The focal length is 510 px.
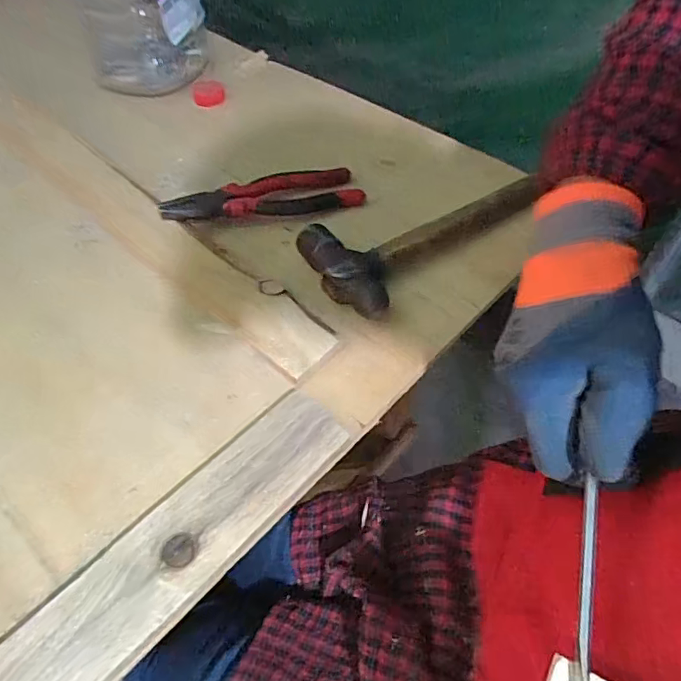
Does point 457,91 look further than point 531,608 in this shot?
Yes

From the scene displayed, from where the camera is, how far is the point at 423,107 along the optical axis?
0.959m

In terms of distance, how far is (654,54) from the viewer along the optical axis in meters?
0.275

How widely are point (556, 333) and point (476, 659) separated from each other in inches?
9.40

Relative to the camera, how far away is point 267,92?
0.618 metres

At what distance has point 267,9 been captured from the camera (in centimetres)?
102.3

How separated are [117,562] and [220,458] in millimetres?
83

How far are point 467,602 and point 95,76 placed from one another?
0.714m

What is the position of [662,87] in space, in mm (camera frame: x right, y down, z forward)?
(170, -133, 268)

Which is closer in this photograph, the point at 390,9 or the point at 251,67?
the point at 251,67

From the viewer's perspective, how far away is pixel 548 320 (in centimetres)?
26.0

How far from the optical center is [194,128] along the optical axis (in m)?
0.597

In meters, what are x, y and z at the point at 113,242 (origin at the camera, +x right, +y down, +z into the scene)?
(-0.214, -0.093, 0.480)

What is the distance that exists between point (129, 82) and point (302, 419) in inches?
19.96

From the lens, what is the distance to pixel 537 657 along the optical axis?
278 millimetres

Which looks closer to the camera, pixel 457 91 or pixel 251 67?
pixel 251 67

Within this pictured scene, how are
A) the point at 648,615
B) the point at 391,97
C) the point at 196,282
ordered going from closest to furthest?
the point at 648,615 → the point at 196,282 → the point at 391,97

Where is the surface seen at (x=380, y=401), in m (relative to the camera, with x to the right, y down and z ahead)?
(0.030, 0.046, 0.378)

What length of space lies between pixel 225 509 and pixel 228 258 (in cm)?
22.9

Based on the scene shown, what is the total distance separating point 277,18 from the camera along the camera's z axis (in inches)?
40.36

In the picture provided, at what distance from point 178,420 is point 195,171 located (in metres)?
0.298

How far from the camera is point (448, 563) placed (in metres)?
0.390

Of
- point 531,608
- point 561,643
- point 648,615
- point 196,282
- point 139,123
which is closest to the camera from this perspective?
point 648,615
